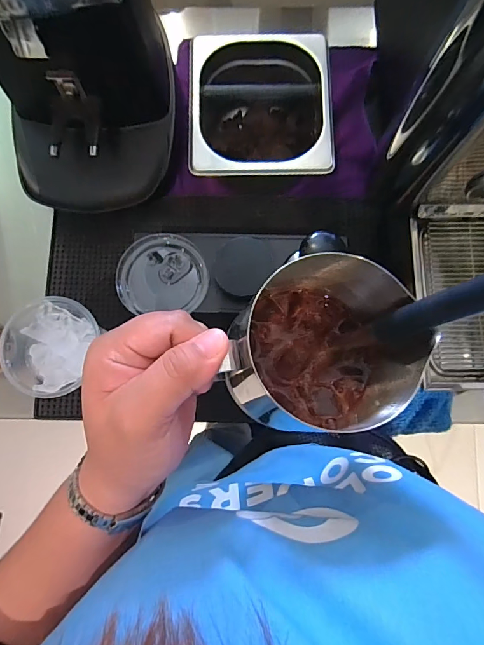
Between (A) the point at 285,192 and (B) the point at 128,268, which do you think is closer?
(B) the point at 128,268

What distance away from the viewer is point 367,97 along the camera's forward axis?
0.532 meters

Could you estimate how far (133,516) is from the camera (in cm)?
20.5

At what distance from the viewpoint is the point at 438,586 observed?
0.161m

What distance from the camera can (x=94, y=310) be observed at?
19.37 inches

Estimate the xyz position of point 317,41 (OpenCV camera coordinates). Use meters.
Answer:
(0.087, -0.327, 0.439)

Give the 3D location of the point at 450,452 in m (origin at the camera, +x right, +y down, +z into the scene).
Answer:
(0.683, 0.426, 1.249)

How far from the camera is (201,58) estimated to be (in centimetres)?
43.8

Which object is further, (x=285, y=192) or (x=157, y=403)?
(x=285, y=192)

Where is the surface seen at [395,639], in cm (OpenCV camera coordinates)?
(5.8, 12.0, 14.6)

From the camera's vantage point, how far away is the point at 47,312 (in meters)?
0.365

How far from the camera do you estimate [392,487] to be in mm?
244

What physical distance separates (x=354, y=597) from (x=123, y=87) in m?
0.531

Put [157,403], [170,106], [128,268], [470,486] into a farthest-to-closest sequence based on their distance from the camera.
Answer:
[470,486]
[170,106]
[128,268]
[157,403]

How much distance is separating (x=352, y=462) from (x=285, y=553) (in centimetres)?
12.6

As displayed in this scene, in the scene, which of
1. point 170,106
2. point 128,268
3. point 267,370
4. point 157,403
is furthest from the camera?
point 170,106

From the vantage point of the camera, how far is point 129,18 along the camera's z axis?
1.375 ft

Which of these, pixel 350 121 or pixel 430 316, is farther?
pixel 350 121

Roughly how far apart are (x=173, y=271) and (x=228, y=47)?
10.72 inches

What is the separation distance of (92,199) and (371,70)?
41.3cm

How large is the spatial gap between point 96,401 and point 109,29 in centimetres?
45.1

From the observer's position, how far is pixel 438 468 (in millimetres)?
1242

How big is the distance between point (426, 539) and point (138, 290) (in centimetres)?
33.8
